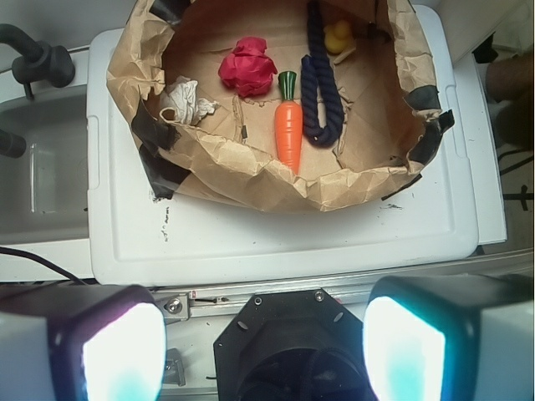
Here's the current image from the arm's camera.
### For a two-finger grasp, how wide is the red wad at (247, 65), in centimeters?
Around 5.0 cm

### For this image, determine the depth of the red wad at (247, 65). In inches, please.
Around 10.1 in

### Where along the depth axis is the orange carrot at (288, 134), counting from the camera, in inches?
Around 10.8 in

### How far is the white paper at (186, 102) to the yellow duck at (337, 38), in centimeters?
Around 17.5 cm

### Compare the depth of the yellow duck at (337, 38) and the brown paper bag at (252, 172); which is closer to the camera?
The brown paper bag

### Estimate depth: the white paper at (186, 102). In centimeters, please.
Around 25.7 cm

